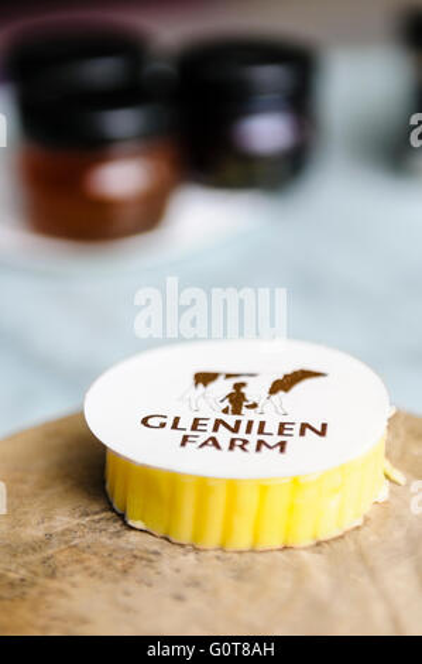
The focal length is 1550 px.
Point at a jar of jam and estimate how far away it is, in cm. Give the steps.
Location: (95, 144)
Edge pixels: (74, 34), (109, 238)
Apparent size = √((109 − 74)² + (238 − 34)²) = 207 px
Real size ≈ 8.5 cm
Depth = focal length × real size ÷ apparent size = 1550 × 8.5 ÷ 207 = 63.6 cm
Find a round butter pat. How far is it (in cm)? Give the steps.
Location: (240, 441)
Edge pixels: (93, 433), (384, 447)
Apparent size = √((384 − 93)² + (447 − 433)²) = 291 px
Real size ≈ 7.5 cm
Depth = focal length × real size ÷ apparent size = 1550 × 7.5 ÷ 291 = 39.9 cm
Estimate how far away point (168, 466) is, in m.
0.387
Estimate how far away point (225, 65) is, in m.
0.680
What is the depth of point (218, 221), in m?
0.674
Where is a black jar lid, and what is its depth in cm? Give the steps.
Location: (93, 117)
Edge pixels: (21, 119), (174, 115)
Apparent size = √((174 − 21)² + (119 − 115)²) = 153 px
Real size ≈ 6.2 cm
Depth = focal length × real size ÷ apparent size = 1550 × 6.2 ÷ 153 = 62.8 cm
